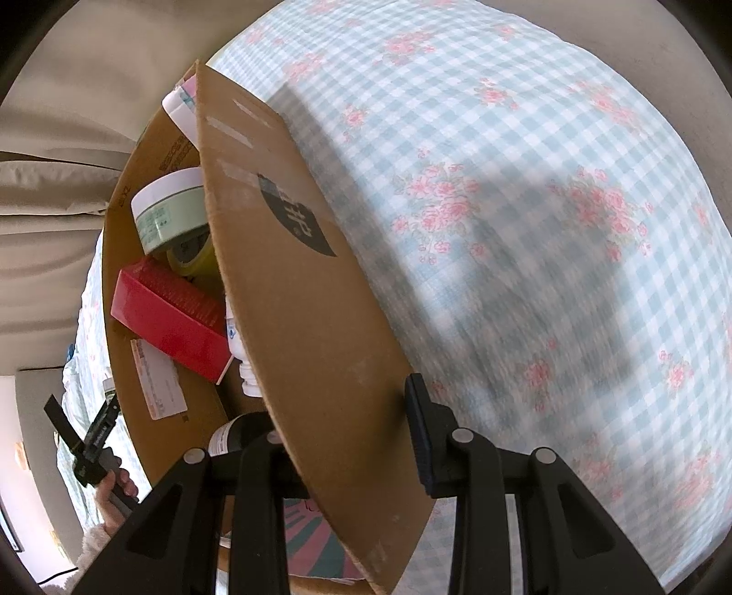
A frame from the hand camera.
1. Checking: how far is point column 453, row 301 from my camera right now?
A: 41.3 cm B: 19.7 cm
B
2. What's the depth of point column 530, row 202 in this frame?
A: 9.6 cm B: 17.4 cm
B
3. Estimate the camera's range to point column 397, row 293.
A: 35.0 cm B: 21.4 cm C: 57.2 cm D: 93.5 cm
B
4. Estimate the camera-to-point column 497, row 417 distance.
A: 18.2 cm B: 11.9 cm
A
